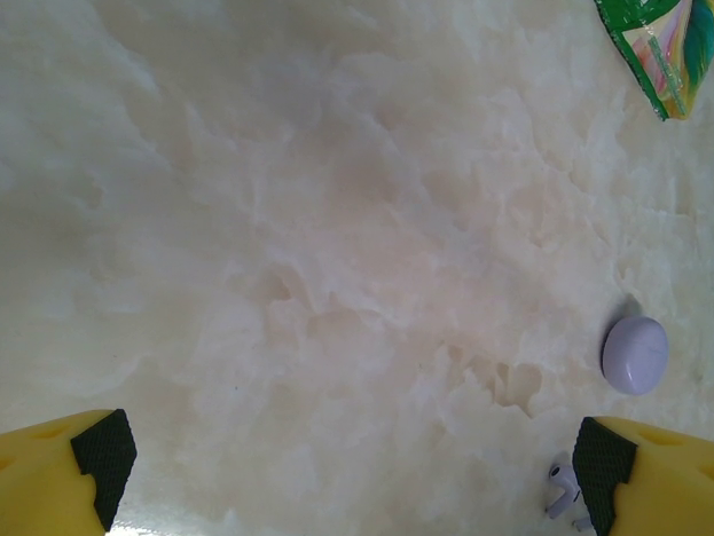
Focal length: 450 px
the spot at pixel (469, 507) depth (from camera)	23.0 centimetres
closer: the spot at pixel (368, 245) or the spot at pixel (588, 61)	the spot at pixel (368, 245)
the spot at pixel (211, 400) depth value	15.5 centimetres
the spot at pixel (505, 157) z distance from camera	22.0 centimetres
